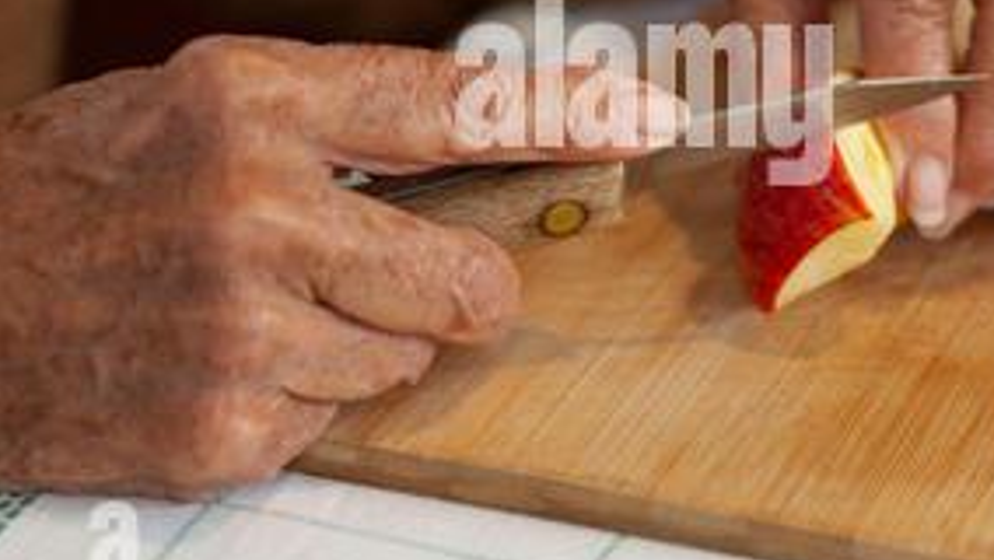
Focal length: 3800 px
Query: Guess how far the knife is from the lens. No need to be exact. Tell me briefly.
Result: Around 0.85 m.
